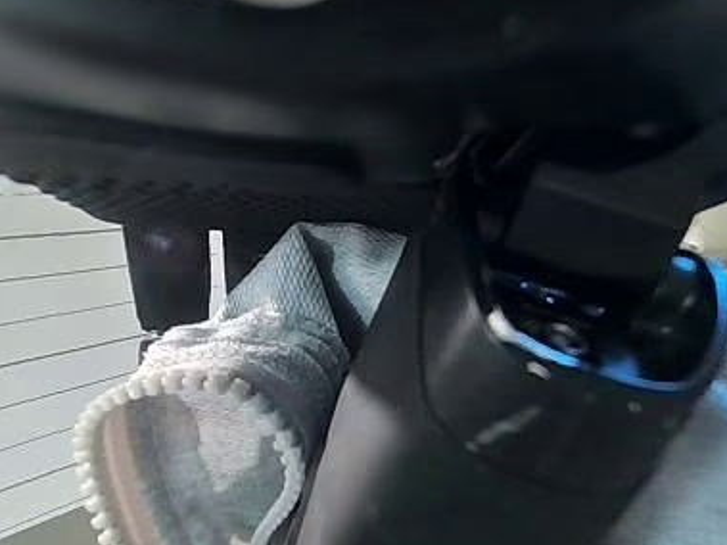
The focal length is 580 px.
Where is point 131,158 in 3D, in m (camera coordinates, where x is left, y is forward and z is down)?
(0.026, 0.065, -0.012)

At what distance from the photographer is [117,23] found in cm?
5.5

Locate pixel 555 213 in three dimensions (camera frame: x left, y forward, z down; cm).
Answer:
(-1.9, 6.1, -0.6)

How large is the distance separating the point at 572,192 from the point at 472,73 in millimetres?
15

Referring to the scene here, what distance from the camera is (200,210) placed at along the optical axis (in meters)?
0.083

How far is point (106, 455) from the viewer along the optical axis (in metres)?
0.091

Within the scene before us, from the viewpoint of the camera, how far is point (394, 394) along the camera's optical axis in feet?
0.214

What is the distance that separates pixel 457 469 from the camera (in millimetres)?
61

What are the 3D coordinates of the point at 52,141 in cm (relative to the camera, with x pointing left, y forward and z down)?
(3.4, 6.4, -1.4)

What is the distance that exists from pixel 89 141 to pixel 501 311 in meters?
0.047

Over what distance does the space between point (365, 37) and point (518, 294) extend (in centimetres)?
2.9

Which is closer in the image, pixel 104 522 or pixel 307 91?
pixel 307 91

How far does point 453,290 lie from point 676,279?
25 mm

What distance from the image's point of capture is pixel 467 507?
6.2 centimetres

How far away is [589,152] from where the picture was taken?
0.062 metres

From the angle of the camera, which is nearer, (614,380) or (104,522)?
(614,380)

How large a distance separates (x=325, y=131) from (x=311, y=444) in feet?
0.142

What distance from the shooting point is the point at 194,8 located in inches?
2.14

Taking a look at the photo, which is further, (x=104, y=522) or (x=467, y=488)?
(x=104, y=522)

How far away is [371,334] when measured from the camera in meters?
0.074
